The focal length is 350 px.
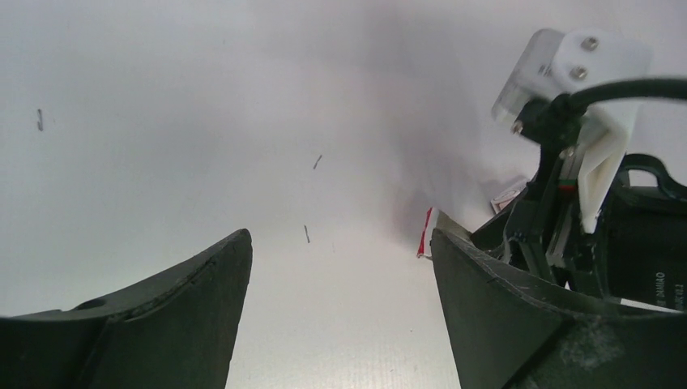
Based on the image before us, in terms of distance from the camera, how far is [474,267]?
0.101m

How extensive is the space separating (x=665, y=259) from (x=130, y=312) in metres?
0.194

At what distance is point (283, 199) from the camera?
242 mm

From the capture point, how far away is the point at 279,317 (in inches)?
8.93

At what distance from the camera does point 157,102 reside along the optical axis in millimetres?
219

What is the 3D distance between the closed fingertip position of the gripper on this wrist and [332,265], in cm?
10.4

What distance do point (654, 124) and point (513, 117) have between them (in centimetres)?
49.1

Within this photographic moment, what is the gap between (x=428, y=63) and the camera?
0.319 metres

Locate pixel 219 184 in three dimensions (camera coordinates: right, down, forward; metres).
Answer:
(-0.082, -0.009, 0.226)

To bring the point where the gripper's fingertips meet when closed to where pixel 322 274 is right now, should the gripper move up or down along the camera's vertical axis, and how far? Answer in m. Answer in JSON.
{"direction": "down", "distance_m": 0.036}

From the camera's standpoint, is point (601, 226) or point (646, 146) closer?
point (601, 226)

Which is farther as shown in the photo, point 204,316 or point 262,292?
point 262,292

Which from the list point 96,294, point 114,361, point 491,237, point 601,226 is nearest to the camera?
point 114,361

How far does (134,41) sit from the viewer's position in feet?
0.721

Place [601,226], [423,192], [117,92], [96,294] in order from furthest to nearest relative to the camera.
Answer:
[423,192]
[117,92]
[96,294]
[601,226]

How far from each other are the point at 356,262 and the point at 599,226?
0.151 meters

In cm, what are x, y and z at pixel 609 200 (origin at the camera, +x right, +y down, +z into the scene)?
(12.2, 0.1, 16.0)

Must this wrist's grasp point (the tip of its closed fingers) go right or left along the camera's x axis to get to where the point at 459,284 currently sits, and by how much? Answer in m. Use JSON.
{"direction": "right", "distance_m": 0.039}

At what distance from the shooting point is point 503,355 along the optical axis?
83 millimetres

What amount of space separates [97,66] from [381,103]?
0.197m

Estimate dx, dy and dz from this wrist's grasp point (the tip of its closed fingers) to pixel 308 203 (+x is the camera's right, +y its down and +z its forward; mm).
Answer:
(-25, -13, 99)

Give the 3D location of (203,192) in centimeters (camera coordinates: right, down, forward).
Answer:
(-9.1, -0.3, 22.1)

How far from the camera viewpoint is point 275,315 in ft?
0.742

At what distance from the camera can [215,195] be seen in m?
0.224

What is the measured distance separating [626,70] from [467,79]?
0.221 meters

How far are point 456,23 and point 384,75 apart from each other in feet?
0.376

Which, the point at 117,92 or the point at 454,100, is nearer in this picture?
the point at 117,92
